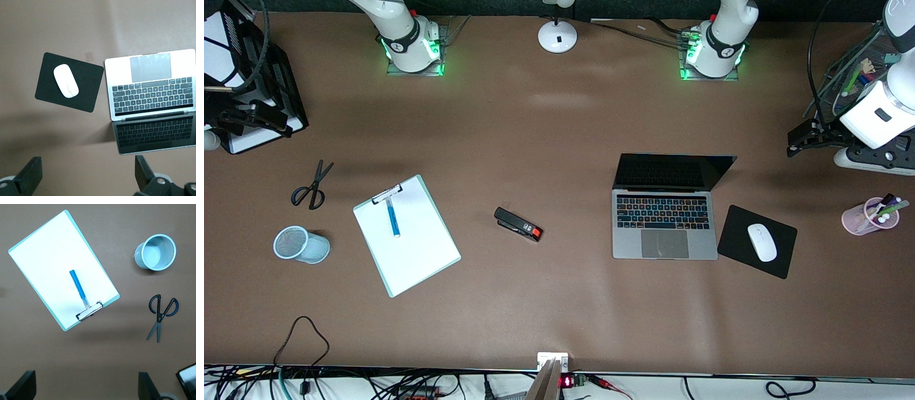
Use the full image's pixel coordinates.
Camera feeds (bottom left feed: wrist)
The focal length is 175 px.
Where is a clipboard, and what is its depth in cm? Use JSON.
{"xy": [63, 266], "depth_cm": 54.4}
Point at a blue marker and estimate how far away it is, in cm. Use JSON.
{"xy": [78, 288], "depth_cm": 54.4}
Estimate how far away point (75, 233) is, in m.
0.524
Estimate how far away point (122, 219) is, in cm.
51.8
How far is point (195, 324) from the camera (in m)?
0.587
